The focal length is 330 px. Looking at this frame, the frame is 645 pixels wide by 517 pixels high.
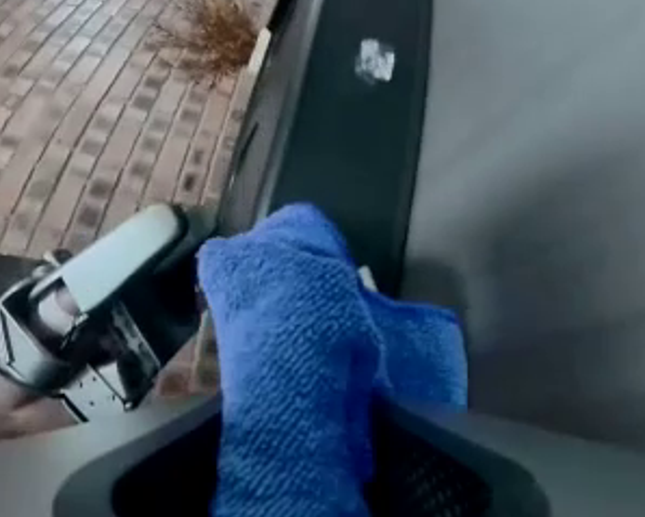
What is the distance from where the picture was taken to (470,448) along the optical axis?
71 mm

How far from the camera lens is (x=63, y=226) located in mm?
535

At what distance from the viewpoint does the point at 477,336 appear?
0.107 metres

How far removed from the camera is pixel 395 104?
0.147 meters

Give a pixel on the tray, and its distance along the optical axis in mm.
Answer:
(349, 100), 137 mm

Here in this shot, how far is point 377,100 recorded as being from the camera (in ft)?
0.469

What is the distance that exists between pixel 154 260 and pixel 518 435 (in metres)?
0.175

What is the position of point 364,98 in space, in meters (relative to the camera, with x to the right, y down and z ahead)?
(0.020, -0.074, 0.140)

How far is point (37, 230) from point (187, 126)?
422mm

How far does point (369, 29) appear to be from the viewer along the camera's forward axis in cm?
14.3

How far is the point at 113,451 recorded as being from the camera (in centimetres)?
6.1

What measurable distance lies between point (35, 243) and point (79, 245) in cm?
8.9

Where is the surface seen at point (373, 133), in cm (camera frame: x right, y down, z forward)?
(2.4, -5.7, 14.1)

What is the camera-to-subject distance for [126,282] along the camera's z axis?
16.1 cm

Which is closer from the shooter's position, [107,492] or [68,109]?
[107,492]

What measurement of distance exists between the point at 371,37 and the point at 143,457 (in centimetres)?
18.8

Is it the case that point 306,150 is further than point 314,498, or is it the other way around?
point 306,150
